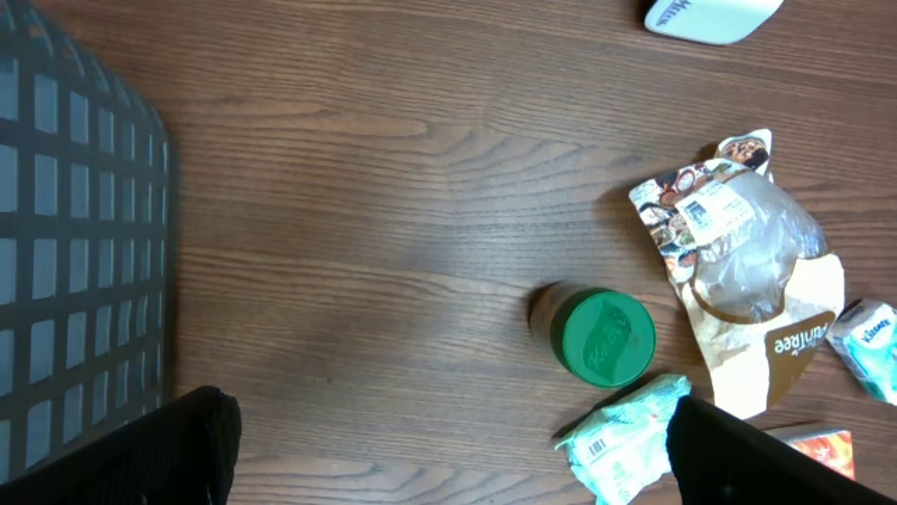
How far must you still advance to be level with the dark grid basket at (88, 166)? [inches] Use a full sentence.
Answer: Along the gripper's pointing direction, the dark grid basket at (88, 166) lies ahead of the fingertips by 5.8 in.
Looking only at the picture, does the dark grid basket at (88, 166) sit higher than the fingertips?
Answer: Yes.
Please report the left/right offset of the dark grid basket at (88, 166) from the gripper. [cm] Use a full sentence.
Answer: The left/right gap between the gripper fingers and the dark grid basket at (88, 166) measures 17.7 cm to the left.
